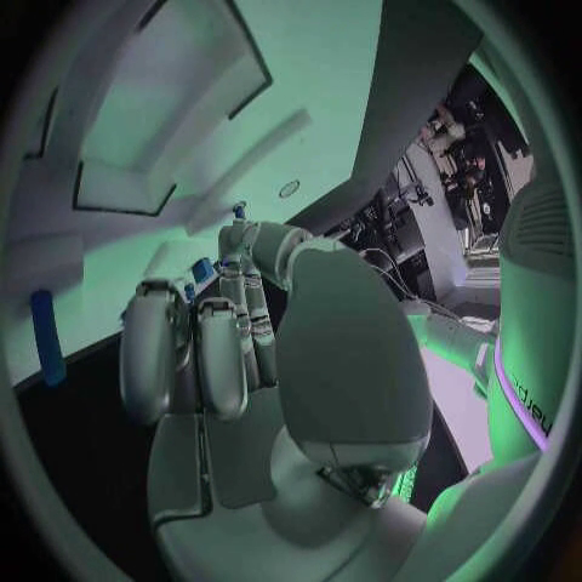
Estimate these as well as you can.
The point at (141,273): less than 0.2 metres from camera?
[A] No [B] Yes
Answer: [B] Yes
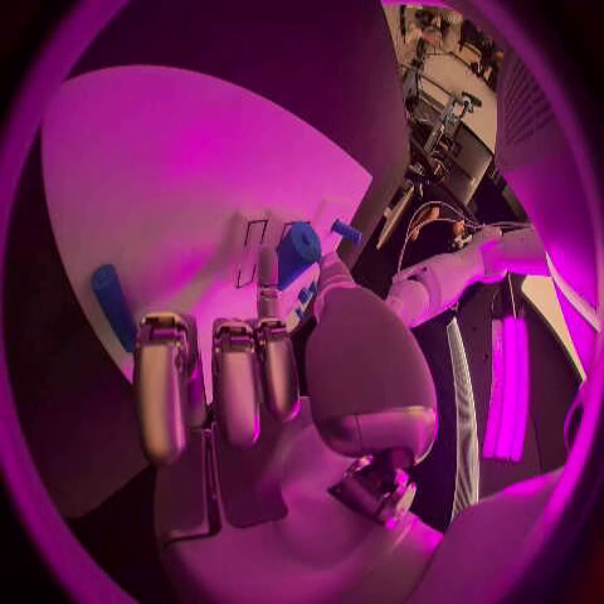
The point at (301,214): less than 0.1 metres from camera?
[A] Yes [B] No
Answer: [B] No
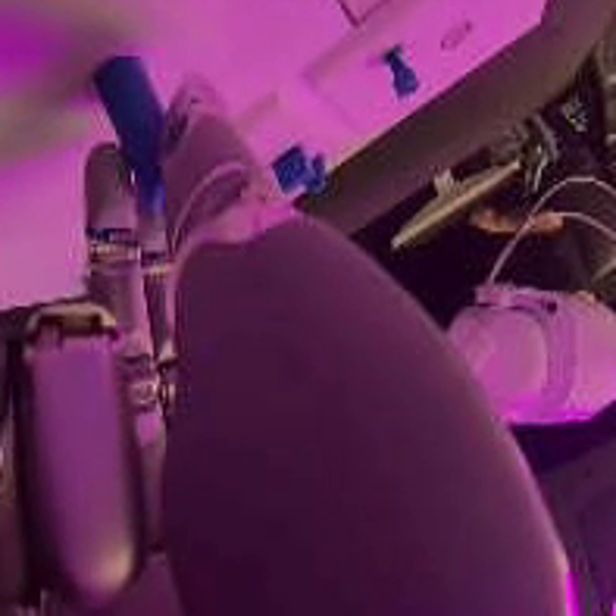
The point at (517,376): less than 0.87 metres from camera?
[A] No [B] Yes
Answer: [B] Yes
